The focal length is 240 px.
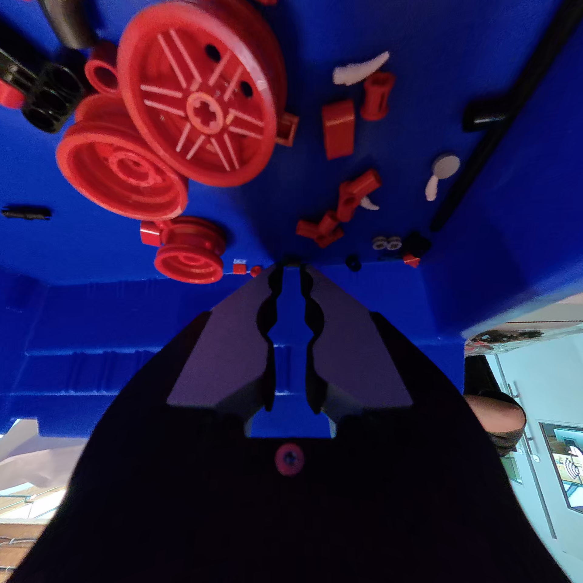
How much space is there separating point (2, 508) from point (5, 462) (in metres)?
6.76

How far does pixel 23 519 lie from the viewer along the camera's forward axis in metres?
3.93

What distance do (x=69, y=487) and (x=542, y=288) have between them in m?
0.12

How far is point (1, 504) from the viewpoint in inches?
155.85

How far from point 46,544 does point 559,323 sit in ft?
1.49

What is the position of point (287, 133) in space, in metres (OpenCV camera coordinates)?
(-0.001, -0.048, 0.074)

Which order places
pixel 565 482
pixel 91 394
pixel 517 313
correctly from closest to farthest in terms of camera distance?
pixel 517 313 → pixel 91 394 → pixel 565 482

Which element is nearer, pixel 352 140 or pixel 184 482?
pixel 184 482

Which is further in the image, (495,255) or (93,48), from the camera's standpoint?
(495,255)

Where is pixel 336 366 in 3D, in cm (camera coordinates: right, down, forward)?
(1.4, 2.3, 7.5)

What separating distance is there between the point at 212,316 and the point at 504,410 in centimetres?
76.3

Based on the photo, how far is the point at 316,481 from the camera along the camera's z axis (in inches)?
1.85

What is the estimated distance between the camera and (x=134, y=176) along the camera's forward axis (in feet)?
0.25

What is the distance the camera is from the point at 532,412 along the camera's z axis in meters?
2.93

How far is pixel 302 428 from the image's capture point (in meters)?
0.13

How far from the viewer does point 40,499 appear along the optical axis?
4.13 meters

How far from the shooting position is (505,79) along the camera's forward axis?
0.06m
